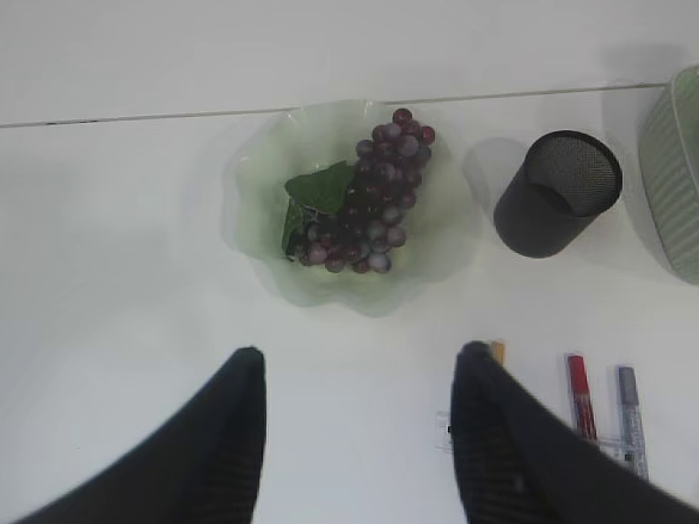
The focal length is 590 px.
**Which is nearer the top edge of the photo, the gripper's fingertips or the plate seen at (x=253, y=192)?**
the plate seen at (x=253, y=192)

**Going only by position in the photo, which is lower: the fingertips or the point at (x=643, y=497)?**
the point at (x=643, y=497)

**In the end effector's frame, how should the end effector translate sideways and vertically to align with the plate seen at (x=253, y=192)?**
9.3 cm left, then 8.9 cm down

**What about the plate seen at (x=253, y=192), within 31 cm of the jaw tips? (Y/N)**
N

